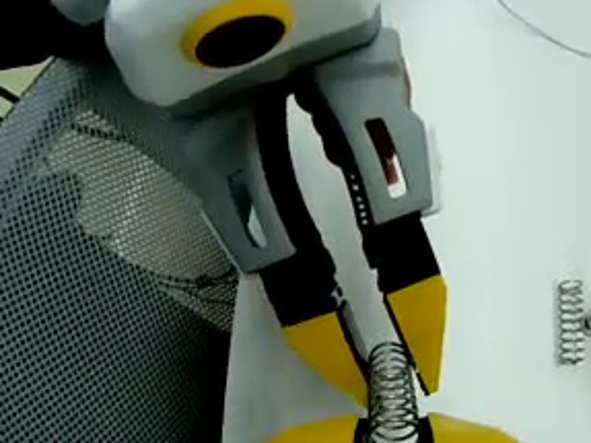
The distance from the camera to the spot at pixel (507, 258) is 0.25 meters.
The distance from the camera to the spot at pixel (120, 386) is 0.23 meters.
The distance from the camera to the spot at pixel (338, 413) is 0.23 meters.
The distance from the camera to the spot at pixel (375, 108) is 0.13 meters.
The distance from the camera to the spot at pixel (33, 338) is 0.19 meters.
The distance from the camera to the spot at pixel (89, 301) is 0.23 meters.
